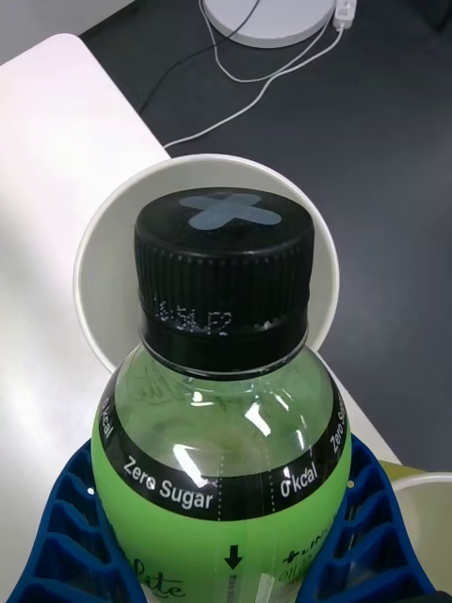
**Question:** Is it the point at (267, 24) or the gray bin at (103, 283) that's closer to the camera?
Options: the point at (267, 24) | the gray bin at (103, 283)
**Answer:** the gray bin at (103, 283)

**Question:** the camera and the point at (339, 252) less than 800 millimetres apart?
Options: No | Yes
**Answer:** No

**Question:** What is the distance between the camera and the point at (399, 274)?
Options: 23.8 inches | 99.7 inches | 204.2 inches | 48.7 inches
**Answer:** 48.7 inches

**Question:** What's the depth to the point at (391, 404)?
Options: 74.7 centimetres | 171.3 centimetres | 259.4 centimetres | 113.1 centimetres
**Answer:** 113.1 centimetres

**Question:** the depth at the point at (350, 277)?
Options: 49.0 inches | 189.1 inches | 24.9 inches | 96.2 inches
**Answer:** 49.0 inches

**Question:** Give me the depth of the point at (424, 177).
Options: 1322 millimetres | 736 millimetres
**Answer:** 1322 millimetres

